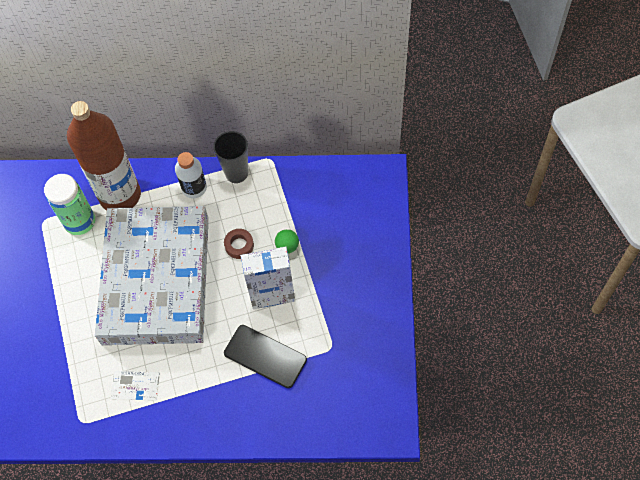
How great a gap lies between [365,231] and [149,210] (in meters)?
0.43

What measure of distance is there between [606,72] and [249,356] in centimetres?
181.5

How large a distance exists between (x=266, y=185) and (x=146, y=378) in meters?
0.46

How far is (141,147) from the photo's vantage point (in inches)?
93.90

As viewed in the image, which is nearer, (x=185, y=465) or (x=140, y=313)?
(x=140, y=313)

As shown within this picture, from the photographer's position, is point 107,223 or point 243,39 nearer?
point 107,223

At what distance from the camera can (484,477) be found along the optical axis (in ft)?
8.11

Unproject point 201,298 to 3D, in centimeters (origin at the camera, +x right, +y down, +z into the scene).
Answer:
(-22.3, 11.0, 176.6)

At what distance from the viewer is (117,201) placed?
186.0 centimetres

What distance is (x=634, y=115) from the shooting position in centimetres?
240.6

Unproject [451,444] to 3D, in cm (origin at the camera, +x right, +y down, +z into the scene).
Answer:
(35.1, 54.7, 251.3)

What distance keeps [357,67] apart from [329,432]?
82.9 centimetres

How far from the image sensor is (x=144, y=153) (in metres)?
2.41

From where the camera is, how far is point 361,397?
171.8 centimetres

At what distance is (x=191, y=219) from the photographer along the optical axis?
72.01 inches

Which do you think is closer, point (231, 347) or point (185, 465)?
point (231, 347)

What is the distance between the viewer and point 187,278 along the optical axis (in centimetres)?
177.4
